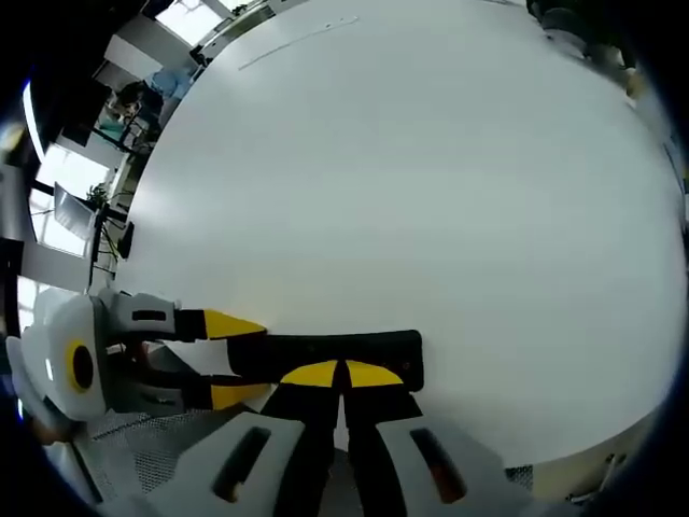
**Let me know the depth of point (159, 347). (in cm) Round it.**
24 cm

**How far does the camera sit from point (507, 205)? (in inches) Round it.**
4 in

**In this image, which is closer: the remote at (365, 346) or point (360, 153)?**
the remote at (365, 346)

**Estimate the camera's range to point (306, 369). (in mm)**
98 mm

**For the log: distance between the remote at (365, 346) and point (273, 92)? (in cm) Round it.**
32 cm

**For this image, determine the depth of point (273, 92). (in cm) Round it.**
24 cm

